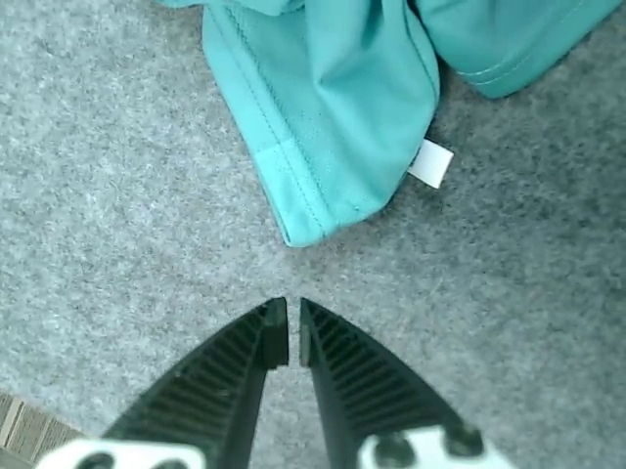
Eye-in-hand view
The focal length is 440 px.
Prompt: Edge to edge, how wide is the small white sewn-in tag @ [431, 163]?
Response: 1.2cm

